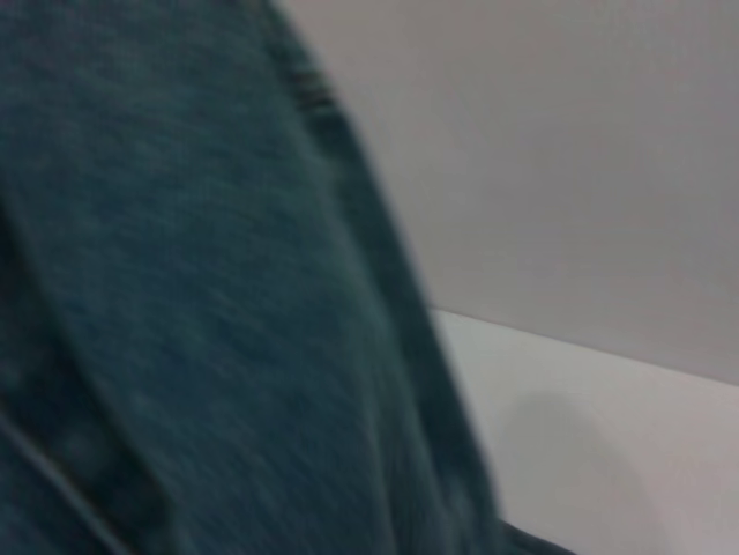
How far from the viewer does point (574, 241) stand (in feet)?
1.117

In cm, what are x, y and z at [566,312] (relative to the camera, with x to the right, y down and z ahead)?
(10.0, 1.8, 37.1)

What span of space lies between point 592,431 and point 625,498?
4.2 centimetres

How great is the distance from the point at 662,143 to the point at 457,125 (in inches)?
4.10

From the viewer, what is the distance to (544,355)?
380mm

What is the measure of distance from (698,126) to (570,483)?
0.503 feet

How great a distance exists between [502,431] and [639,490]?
67mm

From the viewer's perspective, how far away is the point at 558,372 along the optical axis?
1.197ft

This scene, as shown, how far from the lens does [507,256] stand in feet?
1.232

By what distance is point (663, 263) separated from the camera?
0.314m

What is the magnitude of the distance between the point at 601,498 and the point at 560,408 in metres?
0.060

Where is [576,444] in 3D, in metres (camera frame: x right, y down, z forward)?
(0.090, 0.075, 0.317)

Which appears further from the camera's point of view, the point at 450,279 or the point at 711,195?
the point at 450,279

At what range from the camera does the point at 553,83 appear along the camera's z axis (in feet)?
1.023

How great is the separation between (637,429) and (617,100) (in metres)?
0.146

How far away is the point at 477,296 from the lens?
1.342ft

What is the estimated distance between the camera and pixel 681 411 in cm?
32.3

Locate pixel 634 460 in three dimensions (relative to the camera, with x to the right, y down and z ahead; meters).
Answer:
(0.110, 0.078, 0.302)

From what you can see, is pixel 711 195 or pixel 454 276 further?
pixel 454 276

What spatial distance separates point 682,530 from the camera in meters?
0.266
